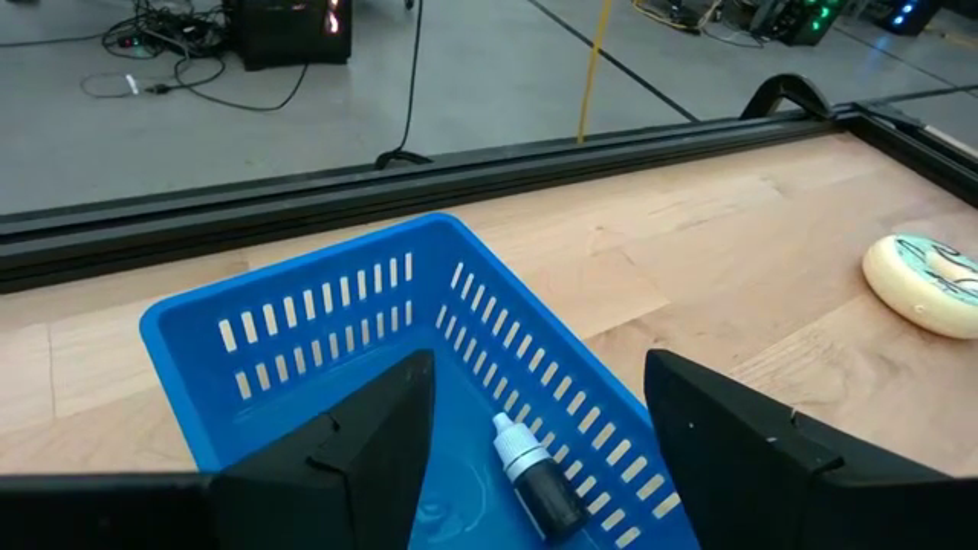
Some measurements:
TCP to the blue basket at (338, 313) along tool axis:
7.8 cm
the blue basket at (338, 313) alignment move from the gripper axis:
7.0 cm left, then 2.2 cm down
